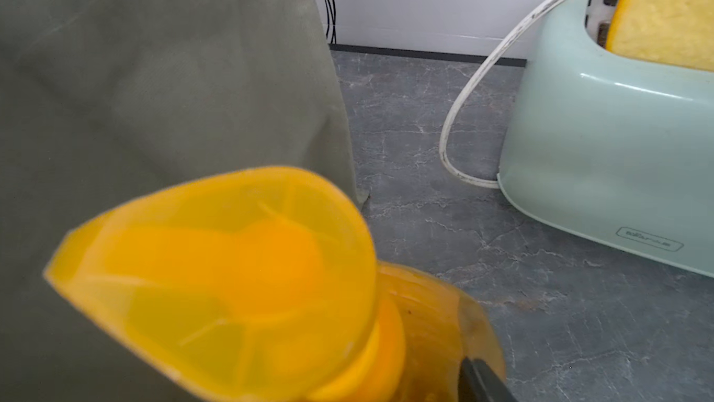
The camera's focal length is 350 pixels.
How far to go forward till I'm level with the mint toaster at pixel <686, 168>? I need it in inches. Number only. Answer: 4.9
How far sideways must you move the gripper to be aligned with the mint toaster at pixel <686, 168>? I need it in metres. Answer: right by 0.187
